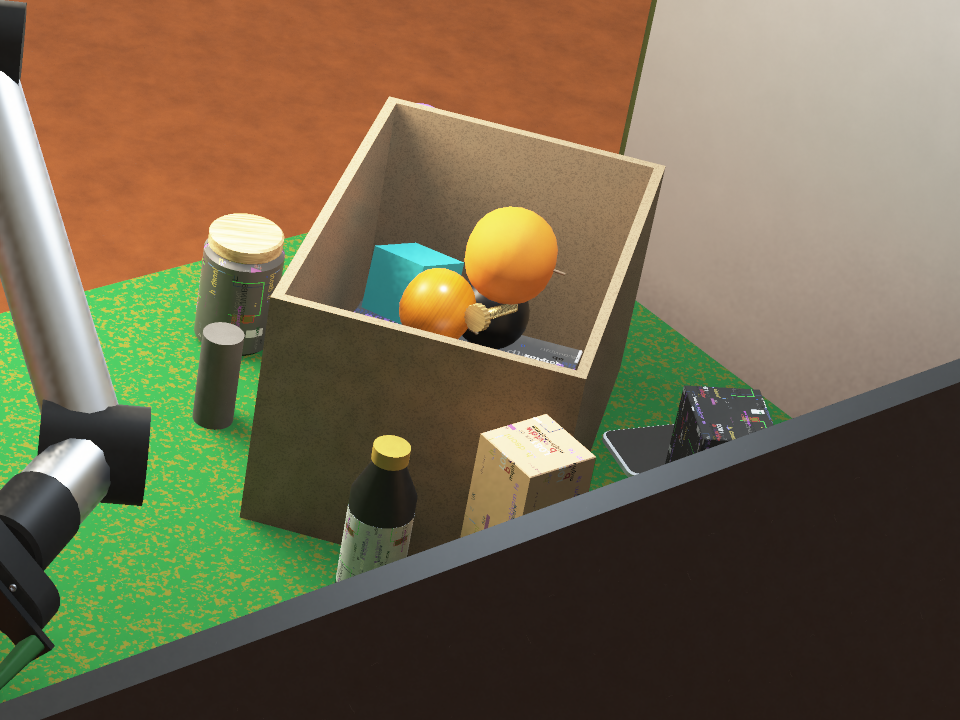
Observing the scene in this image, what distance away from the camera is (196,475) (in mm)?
2346

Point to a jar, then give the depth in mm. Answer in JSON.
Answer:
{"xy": [240, 276], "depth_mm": 2455}

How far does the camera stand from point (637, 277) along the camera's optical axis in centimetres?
249.4

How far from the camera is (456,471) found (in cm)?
223.3

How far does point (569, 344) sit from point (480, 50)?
2.086 meters

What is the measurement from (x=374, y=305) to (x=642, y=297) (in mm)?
648

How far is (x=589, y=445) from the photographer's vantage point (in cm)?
243.2

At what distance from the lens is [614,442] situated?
2475mm

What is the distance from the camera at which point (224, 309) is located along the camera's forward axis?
247.6 cm

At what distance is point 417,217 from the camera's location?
255.3cm

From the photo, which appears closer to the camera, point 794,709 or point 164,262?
point 794,709

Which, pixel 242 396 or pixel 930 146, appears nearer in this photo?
pixel 242 396

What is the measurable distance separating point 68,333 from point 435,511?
506 millimetres

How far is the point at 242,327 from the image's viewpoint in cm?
248.5

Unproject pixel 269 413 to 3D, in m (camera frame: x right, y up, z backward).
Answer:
(-0.172, -0.044, -2.245)

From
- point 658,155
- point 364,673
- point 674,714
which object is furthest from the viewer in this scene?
point 658,155

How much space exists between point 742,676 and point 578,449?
35.6 cm

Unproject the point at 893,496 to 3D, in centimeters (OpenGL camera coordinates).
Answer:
(27.1, -9.0, -180.3)

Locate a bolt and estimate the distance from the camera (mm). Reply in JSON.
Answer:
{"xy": [484, 315], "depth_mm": 2330}
